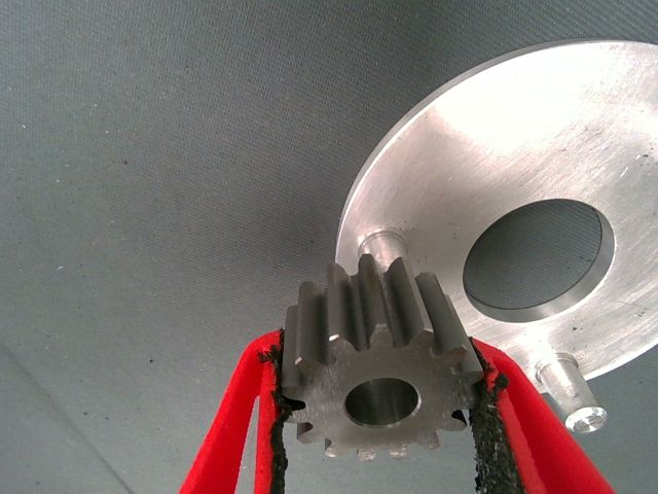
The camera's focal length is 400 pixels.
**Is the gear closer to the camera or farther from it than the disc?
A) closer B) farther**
A

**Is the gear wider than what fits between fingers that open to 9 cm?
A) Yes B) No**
B

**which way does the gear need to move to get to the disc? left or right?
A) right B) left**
A

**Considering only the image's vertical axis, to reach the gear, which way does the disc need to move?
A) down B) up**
A

